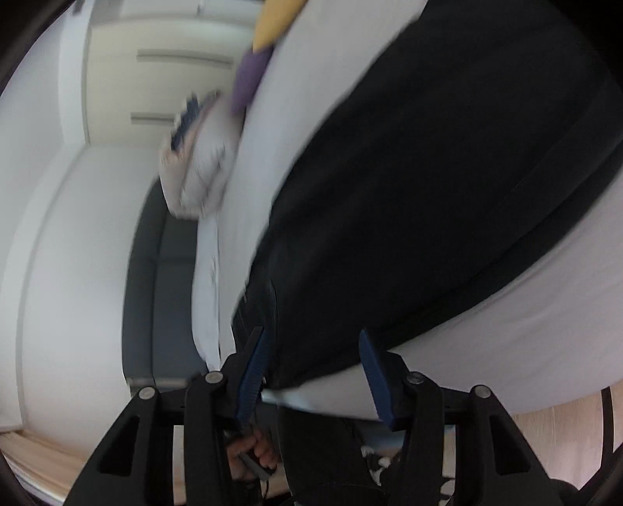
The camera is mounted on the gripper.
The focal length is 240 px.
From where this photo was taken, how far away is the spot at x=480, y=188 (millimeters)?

110mm

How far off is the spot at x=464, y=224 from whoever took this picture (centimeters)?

12.1cm

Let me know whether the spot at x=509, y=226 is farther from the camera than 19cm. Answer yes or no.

No

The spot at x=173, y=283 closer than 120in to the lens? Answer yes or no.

Yes

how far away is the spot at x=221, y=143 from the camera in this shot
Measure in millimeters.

963mm

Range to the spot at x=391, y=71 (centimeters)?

16.0cm

